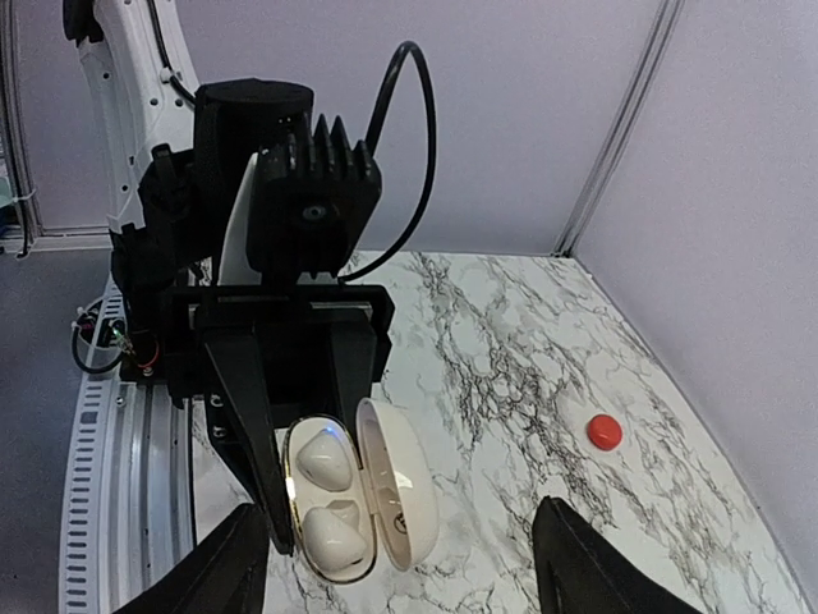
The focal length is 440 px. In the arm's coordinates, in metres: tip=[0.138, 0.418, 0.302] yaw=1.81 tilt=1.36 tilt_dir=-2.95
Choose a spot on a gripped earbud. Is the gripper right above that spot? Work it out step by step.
Gripped earbud: at (322, 461)
Where the gripper would land: (380, 562)
Offset right in the picture ≈ -0.020 m
Offset up in the picture ≈ 0.025 m
Picture right, in the arm's axes = (cos(yaw), sin(yaw)) = (cos(1.81), sin(1.81)) = (-0.237, 0.972)
Picture up, in the arm's axes = (-sin(yaw), cos(yaw)) = (-0.972, -0.237)
Move = offset right × picture right + offset up × picture up = -0.020 × (-0.237, 0.972) + 0.025 × (-0.972, -0.237) = (-0.020, -0.025) m
New position = tip + move = (0.138, 0.418) + (-0.020, -0.025) = (0.118, 0.393) m
Distance to move = √((-0.020)² + (-0.025)²) = 0.032 m
Lined up (within 0.02 m)? 0.032 ≥ 0.02, so no
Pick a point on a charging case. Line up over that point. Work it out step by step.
Charging case: at (390, 489)
Where the gripper would land: (380, 562)
Offset right in the picture ≈ 0.000 m
Offset up in the picture ≈ 0.017 m
Picture right, in the arm's axes = (cos(yaw), sin(yaw)) = (cos(1.81), sin(1.81)) = (-0.237, 0.972)
Picture up, in the arm's axes = (-sin(yaw), cos(yaw)) = (-0.972, -0.237)
Move = offset right × picture right + offset up × picture up = 0.000 × (-0.237, 0.972) + 0.017 × (-0.972, -0.237) = (-0.017, -0.004) m
New position = tip + move = (0.138, 0.418) + (-0.017, -0.004) = (0.121, 0.414) m
Distance to move = √((-0.017)² + (-0.004)²) = 0.017 m
Already lined up (within 0.02 m)? 0.017 < 0.02, so yes
